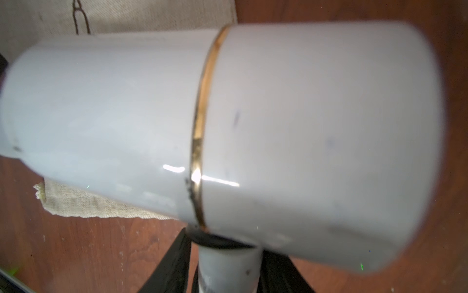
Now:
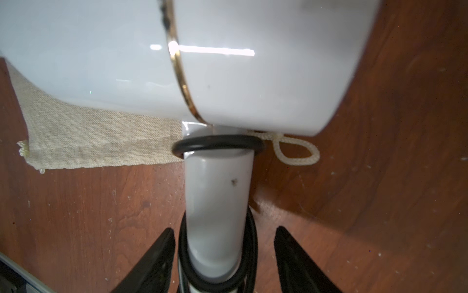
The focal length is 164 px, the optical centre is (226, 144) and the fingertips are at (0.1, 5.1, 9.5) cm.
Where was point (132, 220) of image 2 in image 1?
[142, 254]
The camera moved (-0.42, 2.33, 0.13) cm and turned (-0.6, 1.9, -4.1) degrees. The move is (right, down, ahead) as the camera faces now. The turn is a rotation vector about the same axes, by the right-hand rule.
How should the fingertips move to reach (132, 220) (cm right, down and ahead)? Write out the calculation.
Same point in image 1: (142, 254)
Lens distortion: small, but non-square pixels can throw off triangulation
Depth ≈ 15.2 cm
Right of the camera ≈ -8.7 cm
Down from the camera ≈ 6.6 cm
Offset = (right, down, depth) - fingertips = (-8.7, 6.6, 15.2) - (0.1, 5.1, 9.5) = (-8.8, 1.5, 5.7) cm
Between the fingers? no
